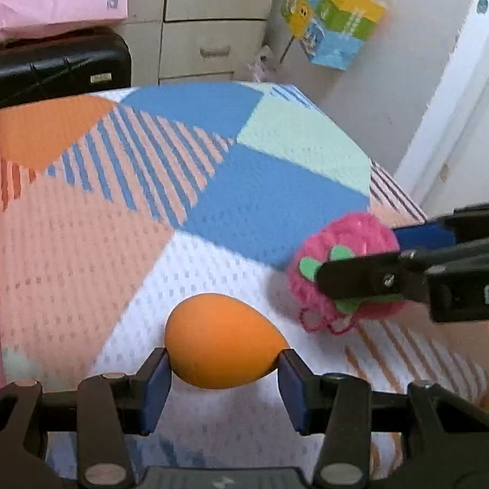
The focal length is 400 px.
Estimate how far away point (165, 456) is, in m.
0.171
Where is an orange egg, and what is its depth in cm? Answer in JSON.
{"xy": [220, 343], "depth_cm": 15.0}
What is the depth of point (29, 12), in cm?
65.1
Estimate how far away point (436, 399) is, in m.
0.086
